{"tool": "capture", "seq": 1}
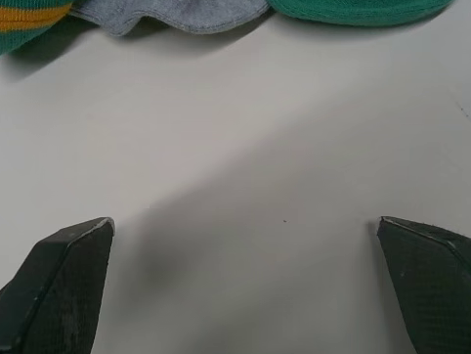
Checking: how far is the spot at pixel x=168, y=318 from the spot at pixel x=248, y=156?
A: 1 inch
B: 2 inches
B

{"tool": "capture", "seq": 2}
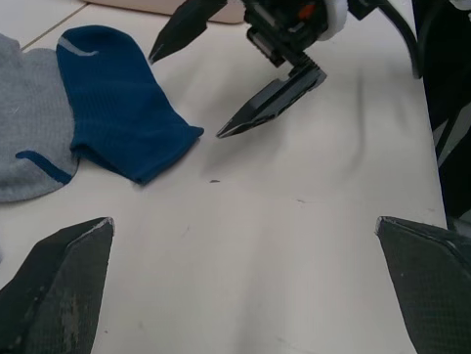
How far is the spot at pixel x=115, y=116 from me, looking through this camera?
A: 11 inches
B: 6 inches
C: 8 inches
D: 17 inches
A

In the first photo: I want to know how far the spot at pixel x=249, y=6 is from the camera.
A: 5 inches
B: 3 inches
A

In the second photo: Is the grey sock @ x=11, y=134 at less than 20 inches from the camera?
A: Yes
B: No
A

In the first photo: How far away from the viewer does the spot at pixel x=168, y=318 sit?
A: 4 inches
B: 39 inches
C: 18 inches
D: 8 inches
A

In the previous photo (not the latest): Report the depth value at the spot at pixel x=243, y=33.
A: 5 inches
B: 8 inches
A

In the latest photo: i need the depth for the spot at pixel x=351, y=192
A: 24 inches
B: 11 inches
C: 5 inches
B

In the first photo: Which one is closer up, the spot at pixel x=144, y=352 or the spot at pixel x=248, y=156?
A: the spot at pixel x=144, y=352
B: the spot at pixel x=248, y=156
A

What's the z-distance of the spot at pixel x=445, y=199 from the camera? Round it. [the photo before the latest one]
4 inches

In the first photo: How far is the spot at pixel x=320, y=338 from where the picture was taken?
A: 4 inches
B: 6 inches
A

